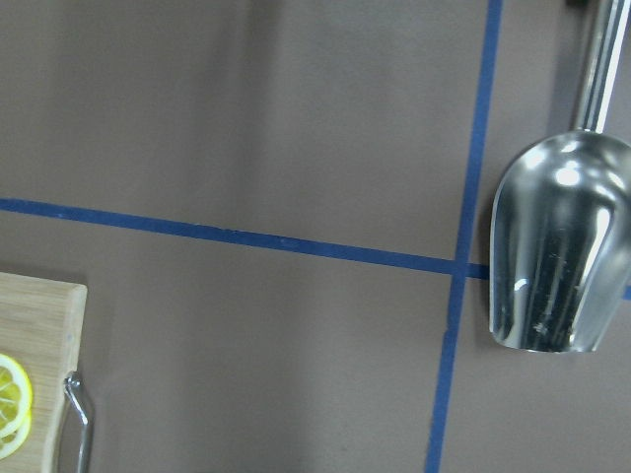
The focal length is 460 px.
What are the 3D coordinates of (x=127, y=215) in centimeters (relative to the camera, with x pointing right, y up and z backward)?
(-13.5, 1.4, -32.5)

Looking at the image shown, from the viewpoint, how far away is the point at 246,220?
1.057 ft

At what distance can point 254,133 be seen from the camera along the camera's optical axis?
0.322 meters

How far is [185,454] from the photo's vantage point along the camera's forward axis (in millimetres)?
323

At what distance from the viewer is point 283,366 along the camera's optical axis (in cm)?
32.1

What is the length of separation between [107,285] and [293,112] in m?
0.179

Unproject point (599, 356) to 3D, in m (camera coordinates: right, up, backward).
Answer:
(0.194, -0.083, -0.312)

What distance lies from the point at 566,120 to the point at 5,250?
0.406 metres

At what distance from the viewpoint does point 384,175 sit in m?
0.318

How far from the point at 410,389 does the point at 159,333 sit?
0.594ft

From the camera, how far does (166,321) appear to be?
0.323 meters

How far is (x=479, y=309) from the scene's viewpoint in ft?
1.036

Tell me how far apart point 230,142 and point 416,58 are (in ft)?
0.468

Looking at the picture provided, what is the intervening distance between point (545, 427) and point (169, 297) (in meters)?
0.277

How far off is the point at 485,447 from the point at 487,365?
0.188 feet

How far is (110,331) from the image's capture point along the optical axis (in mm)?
322

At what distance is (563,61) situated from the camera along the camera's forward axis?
312 mm

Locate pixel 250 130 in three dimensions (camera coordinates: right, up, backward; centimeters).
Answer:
(-4.6, 7.4, -32.2)
